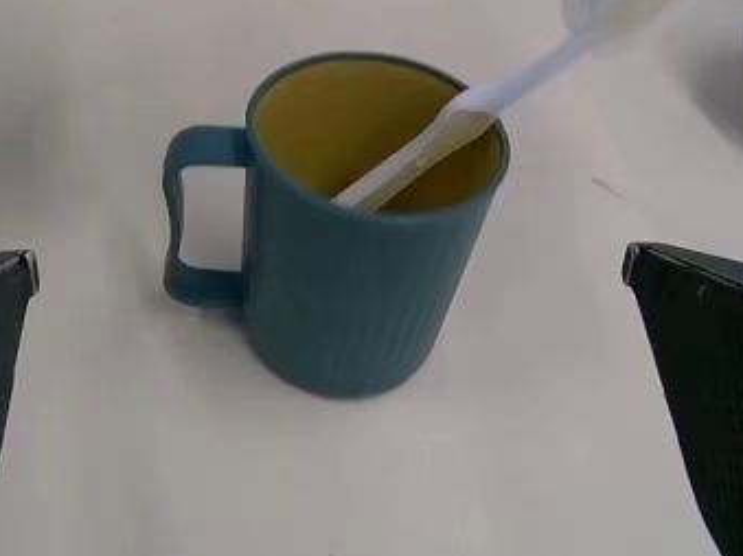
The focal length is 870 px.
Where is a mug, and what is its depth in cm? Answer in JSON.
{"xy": [343, 292], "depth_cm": 24.9}
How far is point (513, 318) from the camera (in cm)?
31.9
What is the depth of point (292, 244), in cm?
24.5
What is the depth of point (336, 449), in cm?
27.5
